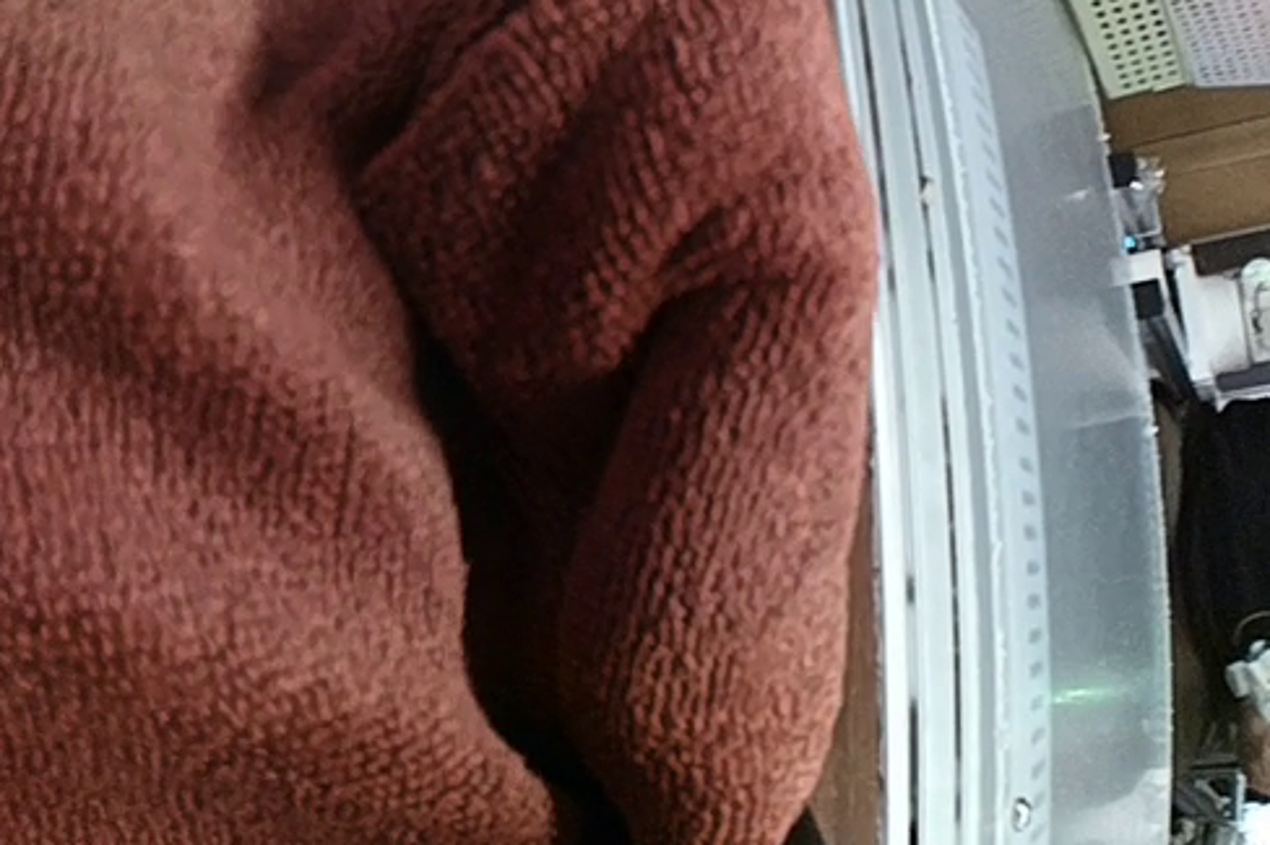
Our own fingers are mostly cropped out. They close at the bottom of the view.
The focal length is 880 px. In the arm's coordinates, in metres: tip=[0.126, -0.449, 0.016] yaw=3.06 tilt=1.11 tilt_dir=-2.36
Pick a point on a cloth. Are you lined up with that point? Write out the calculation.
Cloth: at (355, 370)
Going straight down, the gripper lands at: (610, 798)
Offset right in the picture: about -0.052 m
Offset up in the picture: about 0.040 m
Picture right, in the arm's axes = (cos(yaw), sin(yaw)) = (cos(3.06), sin(3.06)) = (-0.997, 0.082)
Picture up, in the arm's axes = (-sin(yaw), cos(yaw)) = (-0.082, -0.997)
Move = offset right * picture right + offset up * picture up = -0.052 * (-0.997, 0.082) + 0.040 * (-0.082, -0.997) = (0.049, -0.044) m
Goal = tip + move = (0.126, -0.449) + (0.049, -0.044) = (0.175, -0.493) m
Distance to move = sqrt(0.049^2 + (-0.044)^2) = 0.066 m
Lined up (within 0.02 m)? 0.066 >= 0.02, so no
